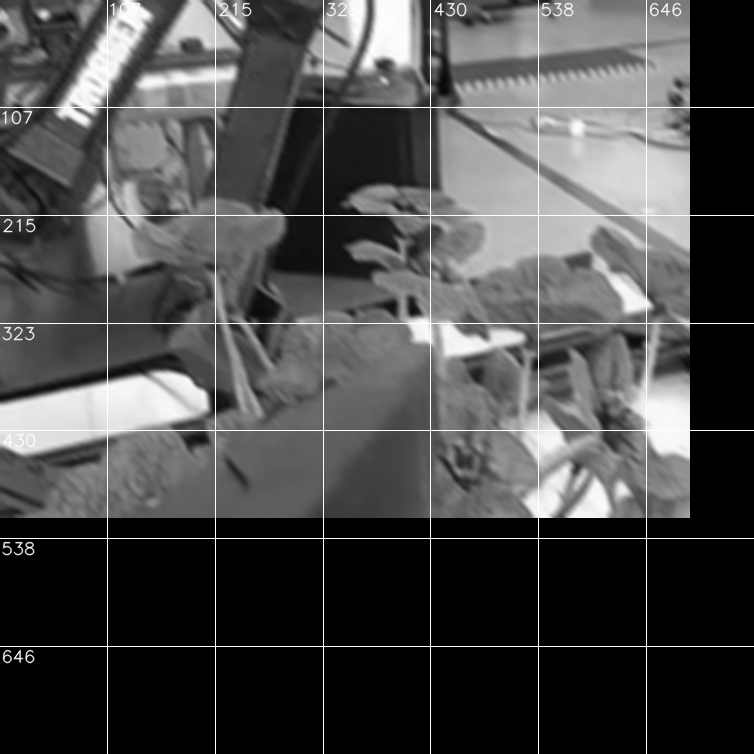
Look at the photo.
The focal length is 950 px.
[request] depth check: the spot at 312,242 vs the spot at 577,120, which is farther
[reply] spot at 577,120
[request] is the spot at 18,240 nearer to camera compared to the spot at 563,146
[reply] yep
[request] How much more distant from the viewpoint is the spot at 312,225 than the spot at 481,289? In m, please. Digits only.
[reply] 2.68
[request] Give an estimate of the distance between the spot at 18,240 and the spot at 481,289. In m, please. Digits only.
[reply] 0.49
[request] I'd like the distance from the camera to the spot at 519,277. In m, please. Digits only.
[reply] 0.21
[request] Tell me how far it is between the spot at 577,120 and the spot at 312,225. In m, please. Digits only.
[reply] 1.95
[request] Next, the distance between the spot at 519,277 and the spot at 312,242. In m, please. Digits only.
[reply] 2.69
